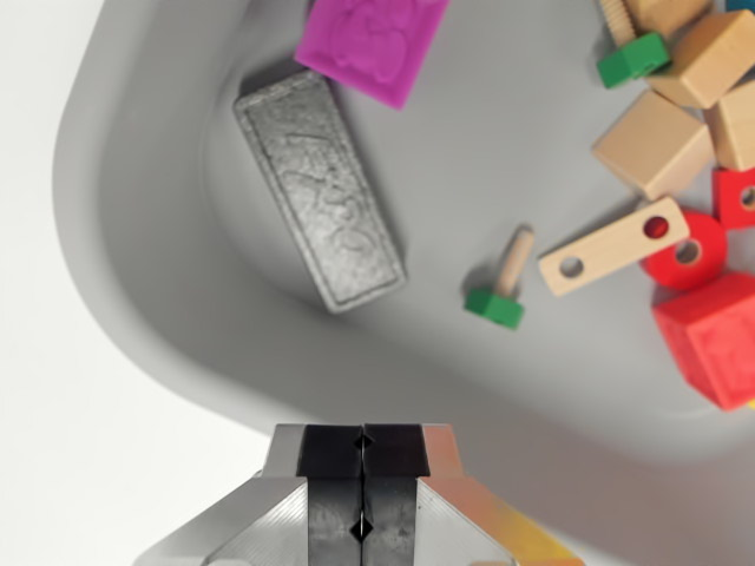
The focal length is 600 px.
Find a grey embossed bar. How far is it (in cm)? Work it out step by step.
Location: (317, 189)
Edge pixels: (272, 82), (374, 297)
Apparent span = √((374 − 272)² + (297 − 82)²) = 238 px
Real span ≈ 12.6 cm
Distance = focal length × real span / apparent span = 600 × 12.6 / 238 = 31.8 cm
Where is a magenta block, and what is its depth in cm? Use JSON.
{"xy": [372, 41], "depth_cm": 27.2}
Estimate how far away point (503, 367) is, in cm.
38.4
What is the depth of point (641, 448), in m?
0.407
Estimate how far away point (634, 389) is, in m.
0.399
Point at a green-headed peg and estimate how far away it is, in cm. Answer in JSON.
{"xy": [503, 289], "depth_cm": 35.2}
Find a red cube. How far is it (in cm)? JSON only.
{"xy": [715, 342], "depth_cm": 34.0}
